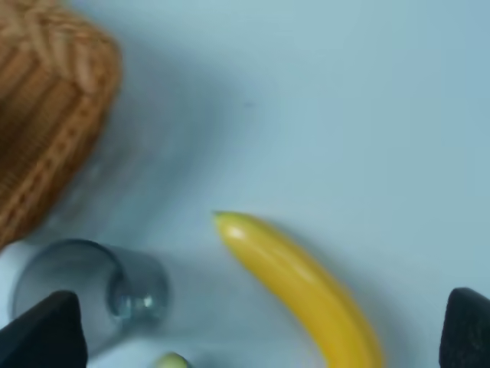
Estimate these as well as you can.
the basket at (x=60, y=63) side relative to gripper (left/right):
left
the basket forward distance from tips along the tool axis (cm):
27.0
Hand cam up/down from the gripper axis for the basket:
up
